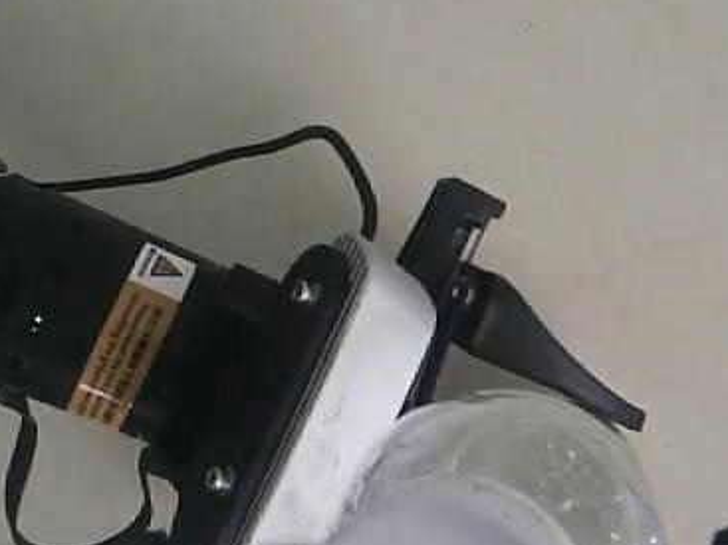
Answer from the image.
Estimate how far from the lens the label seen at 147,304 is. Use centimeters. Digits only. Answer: 27.0
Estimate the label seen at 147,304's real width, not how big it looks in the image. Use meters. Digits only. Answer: 0.016
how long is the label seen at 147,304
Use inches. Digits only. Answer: 2.0
